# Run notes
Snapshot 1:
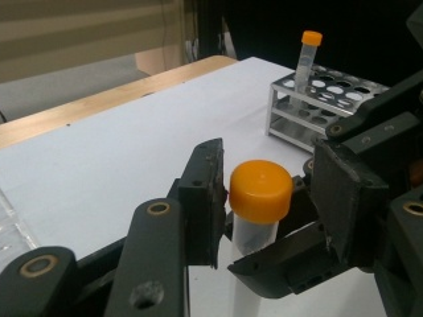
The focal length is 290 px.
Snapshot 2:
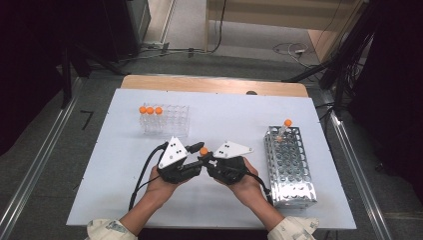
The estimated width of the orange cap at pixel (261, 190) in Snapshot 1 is 2.1 centimeters.
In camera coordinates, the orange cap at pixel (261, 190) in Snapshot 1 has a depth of 9.3 centimeters.
